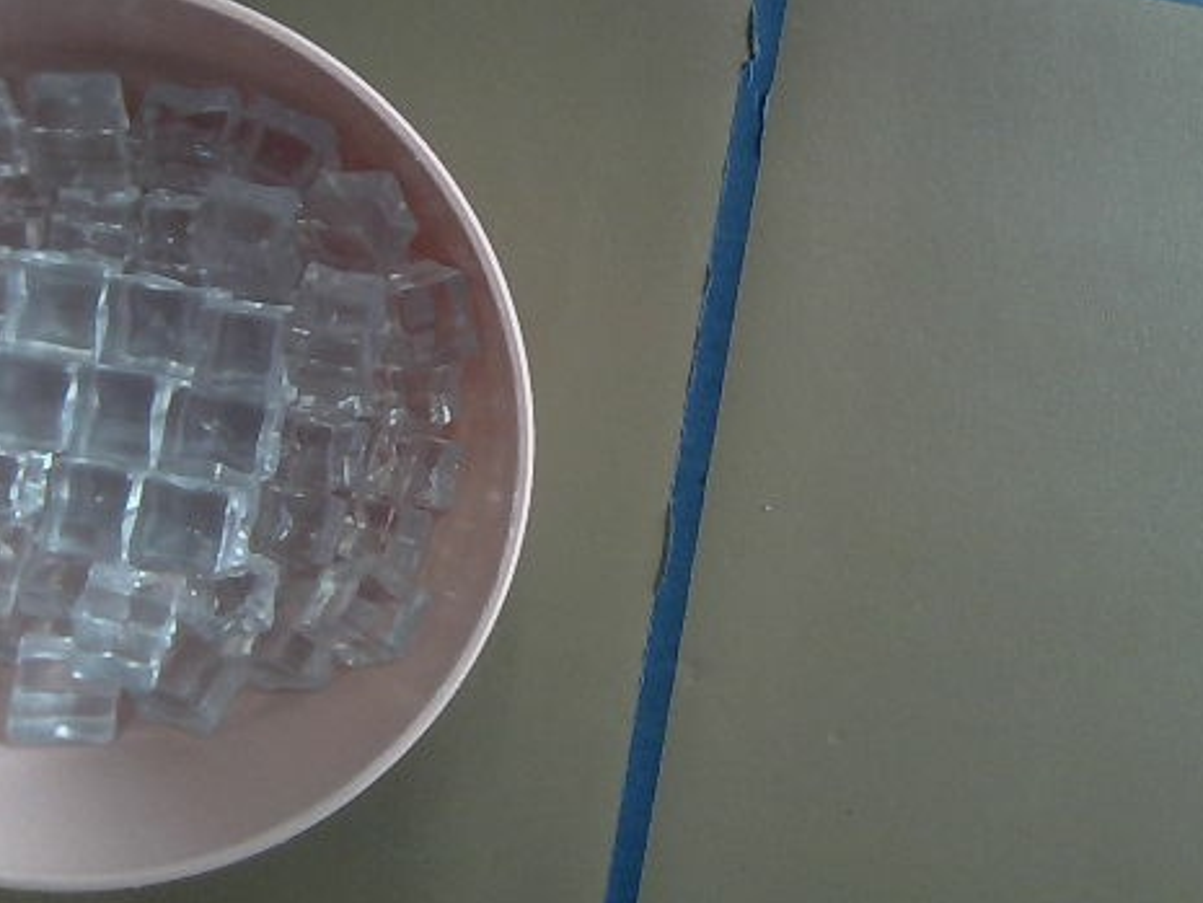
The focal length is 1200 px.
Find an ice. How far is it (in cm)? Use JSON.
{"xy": [58, 707], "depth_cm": 30.5}
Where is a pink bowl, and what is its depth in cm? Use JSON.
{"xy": [156, 805], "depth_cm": 29.1}
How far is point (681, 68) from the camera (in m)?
0.355
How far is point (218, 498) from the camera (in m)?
0.305
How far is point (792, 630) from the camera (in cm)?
36.8
